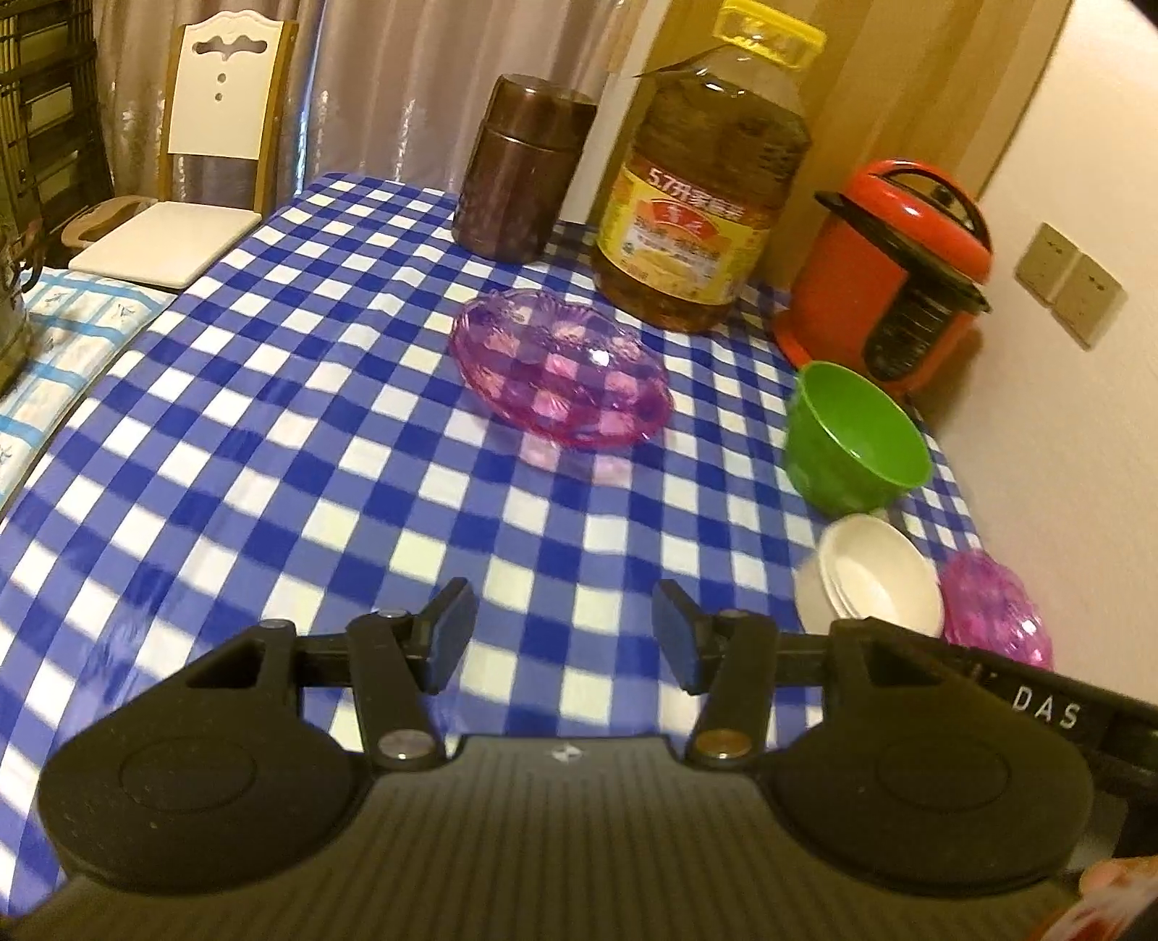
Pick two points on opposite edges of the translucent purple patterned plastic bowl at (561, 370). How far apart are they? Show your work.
Actual span ~ 20.0 cm
Opposite edges: (454, 327), (670, 412)
Span in pixels = sqrt((670 - 454)**2 + (412 - 327)**2) = 232 px
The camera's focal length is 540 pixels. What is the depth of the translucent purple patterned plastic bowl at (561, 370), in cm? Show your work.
Distance from the camera = focal length * actual span / span in pixels = 540 * 20.0 / 232 = 46.6 cm
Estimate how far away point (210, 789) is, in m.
0.043
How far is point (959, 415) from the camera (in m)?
0.570
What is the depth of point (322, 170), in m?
1.365
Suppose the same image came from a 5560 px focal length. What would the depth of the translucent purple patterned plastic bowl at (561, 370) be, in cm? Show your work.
Distance from the camera = focal length * actual span / span in pixels = 5560 * 20.0 / 232 = 479.3 cm
